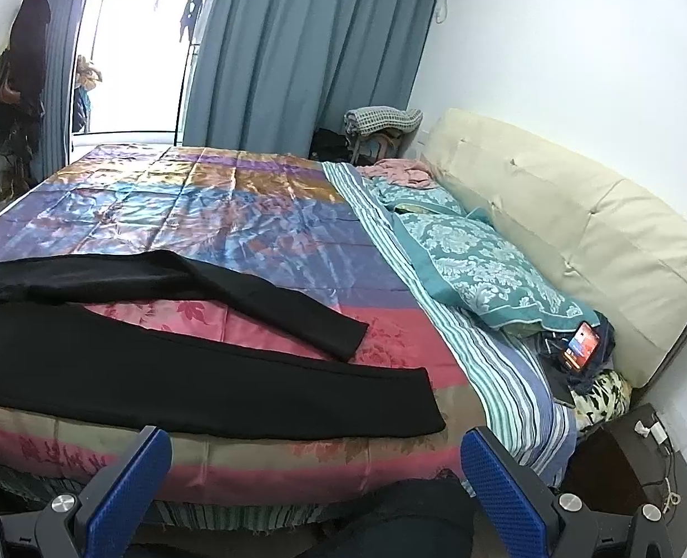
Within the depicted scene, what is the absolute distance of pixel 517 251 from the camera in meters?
1.106

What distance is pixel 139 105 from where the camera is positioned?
2.882 m

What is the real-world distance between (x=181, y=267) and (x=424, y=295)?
1.955ft

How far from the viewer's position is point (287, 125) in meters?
2.542

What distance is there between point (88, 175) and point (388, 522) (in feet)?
5.161

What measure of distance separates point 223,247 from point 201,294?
0.778 feet

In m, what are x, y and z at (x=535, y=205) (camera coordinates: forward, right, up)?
(1.127, 0.721, 0.296)

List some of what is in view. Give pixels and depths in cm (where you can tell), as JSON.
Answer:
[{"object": "dark nightstand", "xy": [632, 470]}, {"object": "phone", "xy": [582, 345], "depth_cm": 75.6}, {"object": "cream headboard", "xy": [576, 226], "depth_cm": 95.5}]

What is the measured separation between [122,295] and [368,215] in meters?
0.982

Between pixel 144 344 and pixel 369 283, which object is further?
pixel 369 283

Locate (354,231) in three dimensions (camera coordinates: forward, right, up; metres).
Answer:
(1.182, 0.039, 0.166)

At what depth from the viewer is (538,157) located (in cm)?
115.9

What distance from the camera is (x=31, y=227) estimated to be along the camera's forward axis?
68.9 cm

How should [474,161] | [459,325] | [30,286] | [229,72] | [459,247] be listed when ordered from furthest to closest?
[229,72] > [474,161] > [459,247] > [459,325] > [30,286]

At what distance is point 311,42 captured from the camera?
2.248 m

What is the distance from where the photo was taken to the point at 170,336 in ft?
1.657

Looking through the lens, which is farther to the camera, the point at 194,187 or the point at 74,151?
the point at 74,151

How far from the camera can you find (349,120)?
2644mm
